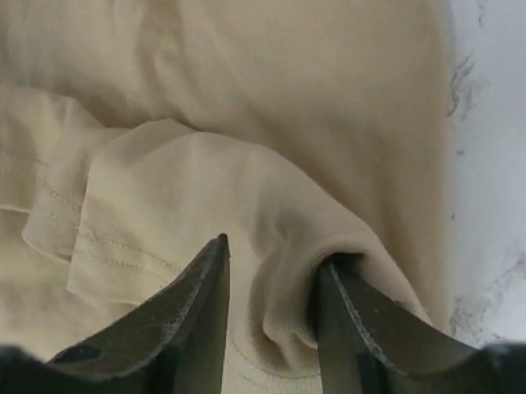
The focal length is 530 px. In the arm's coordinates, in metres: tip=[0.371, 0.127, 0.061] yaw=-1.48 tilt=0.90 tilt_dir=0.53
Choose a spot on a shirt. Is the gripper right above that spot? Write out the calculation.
Shirt: at (254, 16)
Going straight down, the gripper lands at: (274, 250)
Error right in the picture: about -0.026 m
Error up in the picture: about 0.076 m
Picture right, in the arm's axes = (cos(yaw), sin(yaw)) = (cos(-1.48), sin(-1.48)) = (0.091, -0.996)
Picture up, in the arm's axes = (-sin(yaw), cos(yaw)) = (0.996, 0.091)
Move = error right * picture right + error up * picture up = -0.026 * (0.091, -0.996) + 0.076 * (0.996, 0.091) = (0.073, 0.033) m
New position = tip + move = (0.371, 0.127) + (0.073, 0.033) = (0.444, 0.160) m
Length of the move = sqrt(0.073^2 + 0.033^2) = 0.080 m
Lined up (within 0.02 m)? 0.080 >= 0.02, so no
